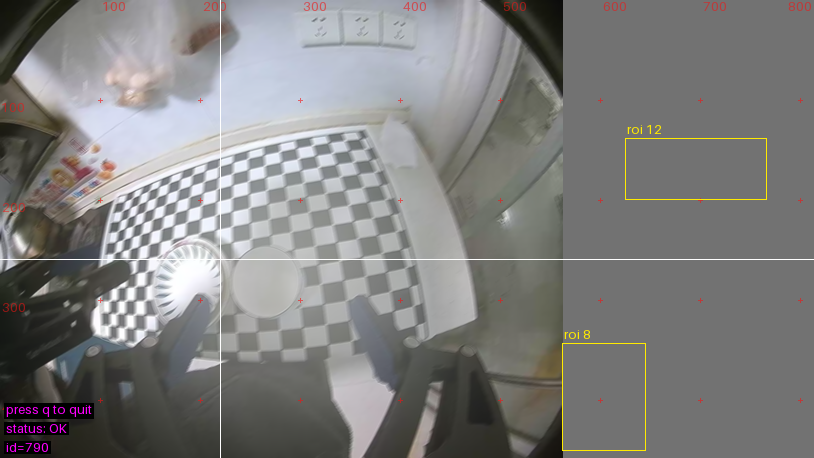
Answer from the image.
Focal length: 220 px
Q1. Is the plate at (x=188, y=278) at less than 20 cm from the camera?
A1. No

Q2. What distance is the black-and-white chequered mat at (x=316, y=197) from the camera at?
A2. 43.2 cm

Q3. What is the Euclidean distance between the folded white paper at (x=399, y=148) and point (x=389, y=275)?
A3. 28.6 cm

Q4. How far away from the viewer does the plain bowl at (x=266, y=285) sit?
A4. 30.2 cm

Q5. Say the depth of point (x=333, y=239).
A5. 39.4 cm

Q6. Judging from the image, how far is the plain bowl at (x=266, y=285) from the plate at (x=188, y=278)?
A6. 20.3 cm

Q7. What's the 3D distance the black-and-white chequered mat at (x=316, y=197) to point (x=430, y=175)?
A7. 27.7 cm

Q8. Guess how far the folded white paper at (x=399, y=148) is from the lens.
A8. 40.6 cm

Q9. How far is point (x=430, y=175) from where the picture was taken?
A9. 38.9 cm

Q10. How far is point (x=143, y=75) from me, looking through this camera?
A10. 25.2 cm

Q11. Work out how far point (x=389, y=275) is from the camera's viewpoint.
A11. 34.6 cm

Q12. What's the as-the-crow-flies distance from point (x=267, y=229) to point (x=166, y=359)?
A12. 36.7 cm

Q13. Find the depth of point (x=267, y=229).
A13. 43.0 cm

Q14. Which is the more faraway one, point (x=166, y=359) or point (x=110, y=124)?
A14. Point (x=110, y=124)

